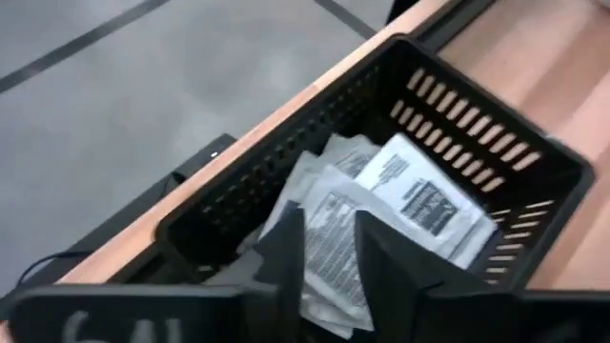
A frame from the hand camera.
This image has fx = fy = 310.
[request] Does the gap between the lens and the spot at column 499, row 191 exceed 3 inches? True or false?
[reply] True
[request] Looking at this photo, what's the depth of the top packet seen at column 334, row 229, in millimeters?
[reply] 114 millimeters
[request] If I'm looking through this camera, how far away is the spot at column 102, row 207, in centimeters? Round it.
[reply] 84 centimeters
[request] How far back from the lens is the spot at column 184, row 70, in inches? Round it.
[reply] 41 inches
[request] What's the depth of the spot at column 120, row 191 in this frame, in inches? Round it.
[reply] 34 inches
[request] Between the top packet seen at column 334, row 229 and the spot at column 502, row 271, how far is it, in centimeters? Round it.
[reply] 7 centimeters
